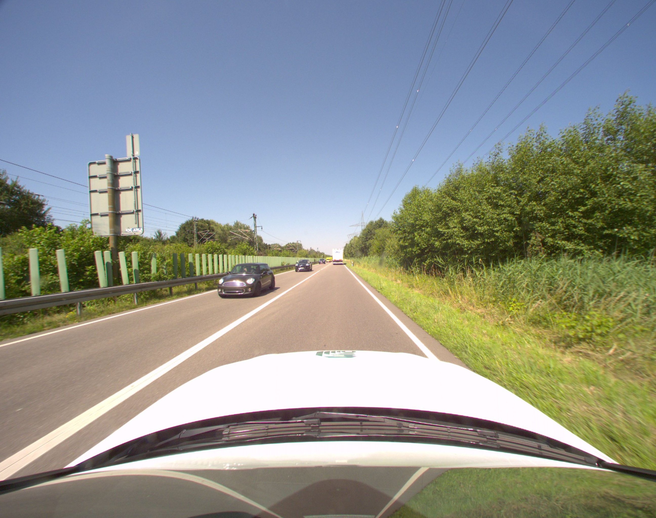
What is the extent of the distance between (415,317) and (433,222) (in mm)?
11579

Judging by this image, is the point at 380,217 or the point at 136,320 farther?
the point at 380,217

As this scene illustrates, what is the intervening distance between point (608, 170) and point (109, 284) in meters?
16.4

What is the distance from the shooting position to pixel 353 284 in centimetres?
1453

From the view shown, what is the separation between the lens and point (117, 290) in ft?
27.3

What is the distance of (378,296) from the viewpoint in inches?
388

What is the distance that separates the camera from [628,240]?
664cm

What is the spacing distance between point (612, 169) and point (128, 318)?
14746 millimetres

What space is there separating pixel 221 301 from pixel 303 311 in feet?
13.4

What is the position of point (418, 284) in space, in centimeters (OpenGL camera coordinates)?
(427, -130, -1215)

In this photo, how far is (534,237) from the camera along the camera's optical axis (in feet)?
28.5

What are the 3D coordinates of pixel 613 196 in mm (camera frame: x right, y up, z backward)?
(8487, 1811, -7418)

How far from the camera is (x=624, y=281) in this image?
183 inches

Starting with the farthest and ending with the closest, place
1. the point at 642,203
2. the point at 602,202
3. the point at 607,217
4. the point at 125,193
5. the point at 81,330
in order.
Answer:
the point at 125,193 > the point at 607,217 > the point at 602,202 > the point at 642,203 > the point at 81,330

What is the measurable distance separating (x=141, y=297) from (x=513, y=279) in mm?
13131

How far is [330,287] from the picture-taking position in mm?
13019

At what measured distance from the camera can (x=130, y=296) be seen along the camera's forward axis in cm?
966

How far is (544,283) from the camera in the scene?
18.8 feet

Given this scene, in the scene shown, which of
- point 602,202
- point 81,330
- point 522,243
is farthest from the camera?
point 522,243

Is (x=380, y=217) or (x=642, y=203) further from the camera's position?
(x=380, y=217)

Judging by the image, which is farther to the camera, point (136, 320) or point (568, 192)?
point (568, 192)

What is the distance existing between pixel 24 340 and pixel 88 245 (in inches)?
238

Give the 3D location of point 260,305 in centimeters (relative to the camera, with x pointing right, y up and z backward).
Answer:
(-243, -160, -825)
